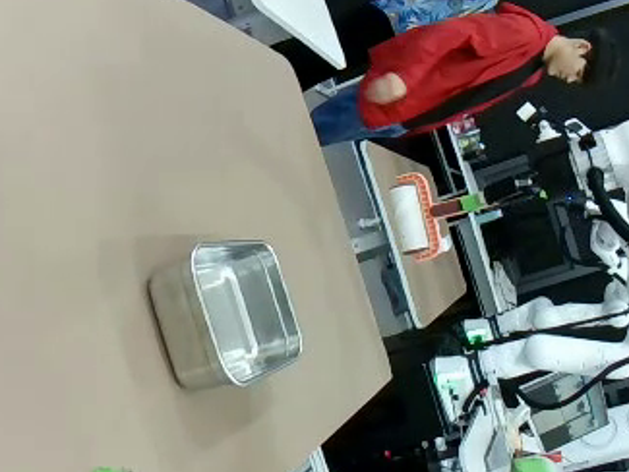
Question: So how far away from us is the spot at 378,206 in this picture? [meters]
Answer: 2.098 meters

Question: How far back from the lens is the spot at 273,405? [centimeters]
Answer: 73.7 centimeters

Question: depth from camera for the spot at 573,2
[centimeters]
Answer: 412.5 centimeters

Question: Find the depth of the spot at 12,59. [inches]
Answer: 20.2 inches

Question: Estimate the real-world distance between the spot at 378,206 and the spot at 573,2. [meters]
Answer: 2.868 meters

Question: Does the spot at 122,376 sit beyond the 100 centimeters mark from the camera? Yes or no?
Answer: no

